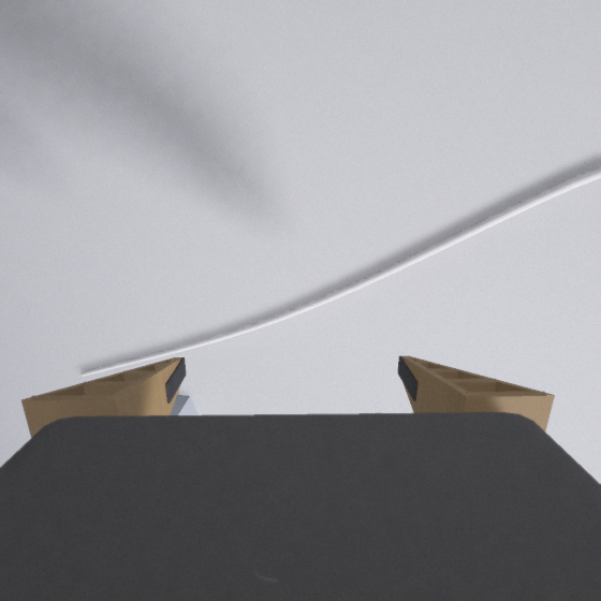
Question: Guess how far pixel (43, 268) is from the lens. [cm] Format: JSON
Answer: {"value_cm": 19.4}

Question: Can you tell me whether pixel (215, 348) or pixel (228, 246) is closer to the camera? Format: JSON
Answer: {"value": "pixel (228, 246)"}

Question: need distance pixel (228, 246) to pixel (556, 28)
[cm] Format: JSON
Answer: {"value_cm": 13.2}

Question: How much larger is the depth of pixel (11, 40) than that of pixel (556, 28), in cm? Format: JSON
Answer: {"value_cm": 3.4}

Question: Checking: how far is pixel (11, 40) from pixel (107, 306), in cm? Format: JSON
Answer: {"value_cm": 12.2}

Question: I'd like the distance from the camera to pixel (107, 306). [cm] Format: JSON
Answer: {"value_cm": 19.9}

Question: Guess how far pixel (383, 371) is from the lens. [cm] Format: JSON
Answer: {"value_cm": 18.0}

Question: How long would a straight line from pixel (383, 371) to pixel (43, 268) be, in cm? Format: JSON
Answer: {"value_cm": 19.4}

